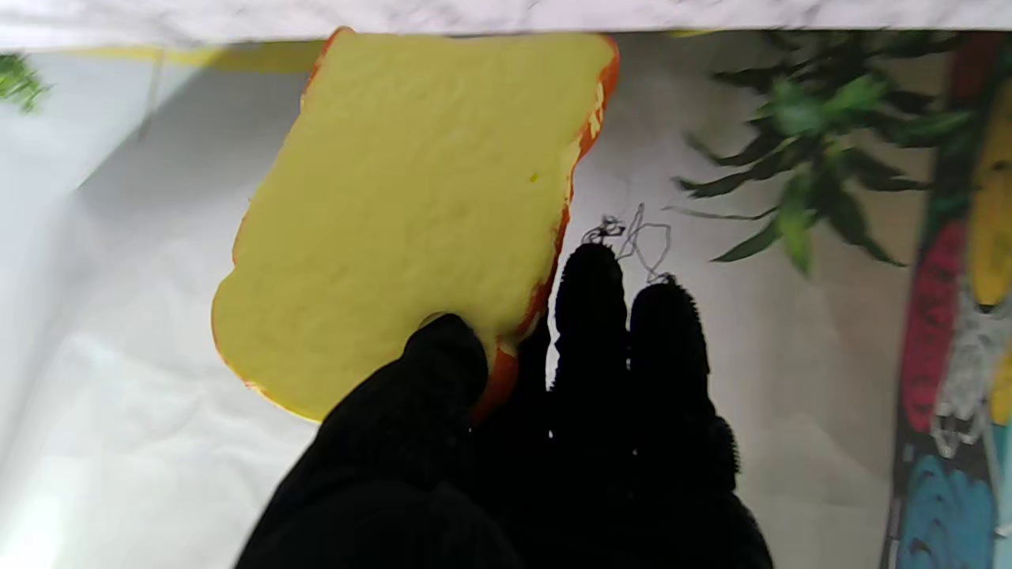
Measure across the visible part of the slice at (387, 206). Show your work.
True size ≈ 8.6 cm
Edges: (270, 172), (557, 257)
Apparent size = √((557 − 270)² + (257 − 172)²) = 299 px
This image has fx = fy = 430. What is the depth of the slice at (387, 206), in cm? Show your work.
Depth = focal length × true size / apparent size = 430 × 8.6 / 299 = 12.4 cm
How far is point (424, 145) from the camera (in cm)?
11.9
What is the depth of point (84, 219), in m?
0.70
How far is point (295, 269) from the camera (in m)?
0.12
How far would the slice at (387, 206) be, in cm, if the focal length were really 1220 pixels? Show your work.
Depth = focal length × true size / apparent size = 1220 × 8.6 / 299 = 35.1 cm
